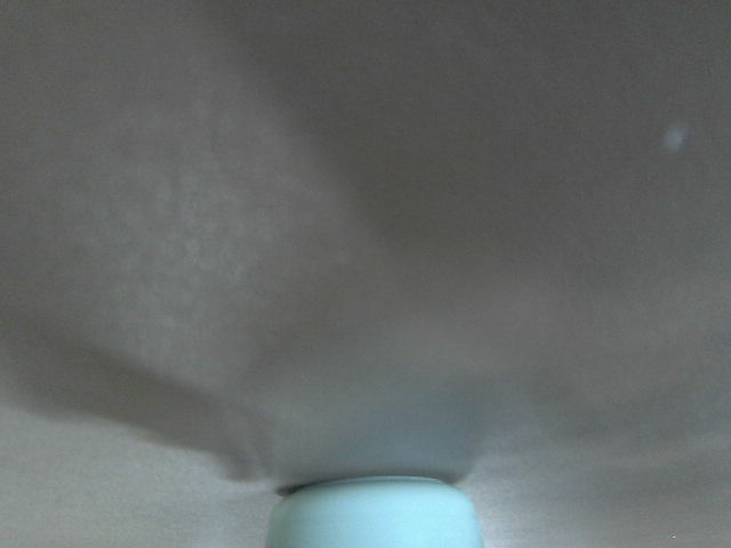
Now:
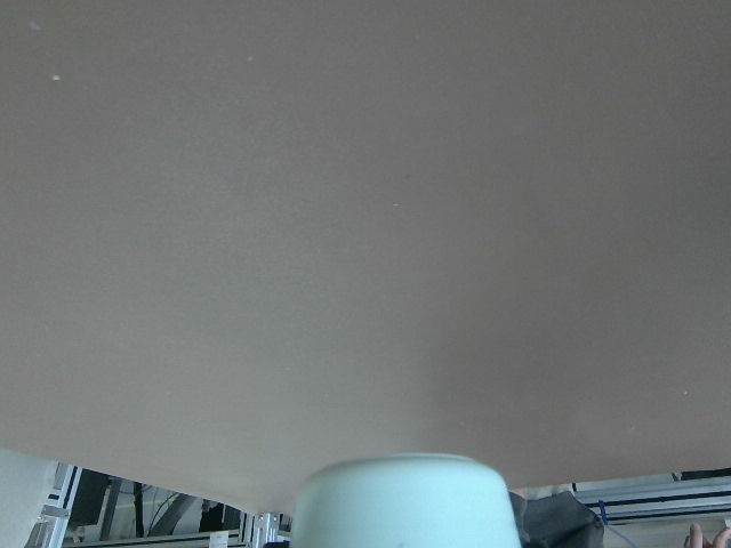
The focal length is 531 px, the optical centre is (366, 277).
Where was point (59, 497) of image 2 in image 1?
out of view
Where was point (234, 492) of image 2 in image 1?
out of view
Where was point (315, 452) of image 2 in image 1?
out of view
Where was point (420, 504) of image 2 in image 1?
moved
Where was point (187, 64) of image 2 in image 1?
out of view
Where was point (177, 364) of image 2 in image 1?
out of view
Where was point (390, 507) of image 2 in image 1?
moved
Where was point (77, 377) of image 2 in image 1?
out of view
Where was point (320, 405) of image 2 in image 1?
out of view
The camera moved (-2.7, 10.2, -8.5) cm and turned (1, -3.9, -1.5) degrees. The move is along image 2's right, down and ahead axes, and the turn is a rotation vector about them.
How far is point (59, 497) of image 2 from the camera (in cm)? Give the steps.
Same point in image 1: out of view, so can't triangulate
Depth by eye ≈ 121.2 cm
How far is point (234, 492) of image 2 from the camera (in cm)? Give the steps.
Same point in image 1: out of view, so can't triangulate
Depth by eye ≈ 81.3 cm
